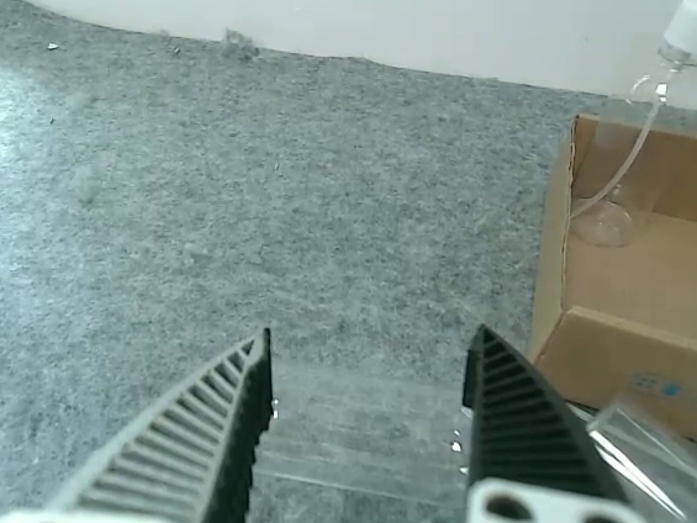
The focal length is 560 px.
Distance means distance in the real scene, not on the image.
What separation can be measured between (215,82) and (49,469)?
0.31m

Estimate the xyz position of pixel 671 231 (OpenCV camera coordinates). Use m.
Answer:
(0.185, -0.017, 0.325)

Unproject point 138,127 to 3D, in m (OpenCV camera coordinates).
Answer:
(-0.146, -0.093, 0.383)

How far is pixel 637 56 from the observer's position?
418 mm

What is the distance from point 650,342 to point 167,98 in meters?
0.35

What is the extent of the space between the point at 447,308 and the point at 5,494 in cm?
20.3

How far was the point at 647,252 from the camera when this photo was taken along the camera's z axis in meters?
0.31

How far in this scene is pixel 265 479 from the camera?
0.21 m

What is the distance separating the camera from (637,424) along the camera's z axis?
9.08 inches

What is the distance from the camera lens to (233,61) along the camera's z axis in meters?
0.46

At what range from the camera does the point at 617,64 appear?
42.5 centimetres

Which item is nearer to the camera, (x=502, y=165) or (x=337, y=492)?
(x=337, y=492)

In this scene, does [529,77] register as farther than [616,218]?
Yes

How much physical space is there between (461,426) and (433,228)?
0.402 ft

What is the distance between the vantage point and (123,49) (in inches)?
18.19

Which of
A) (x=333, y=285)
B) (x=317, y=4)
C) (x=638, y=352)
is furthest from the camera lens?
(x=317, y=4)

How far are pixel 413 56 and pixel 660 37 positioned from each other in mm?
178

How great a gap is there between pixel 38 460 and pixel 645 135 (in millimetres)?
306

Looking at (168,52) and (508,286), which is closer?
(508,286)

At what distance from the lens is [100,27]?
1.608ft

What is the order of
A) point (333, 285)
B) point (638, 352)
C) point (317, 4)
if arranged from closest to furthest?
point (638, 352) → point (333, 285) → point (317, 4)

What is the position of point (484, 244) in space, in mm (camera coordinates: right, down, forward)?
(76, -9, 314)

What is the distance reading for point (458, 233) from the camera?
12.57 inches
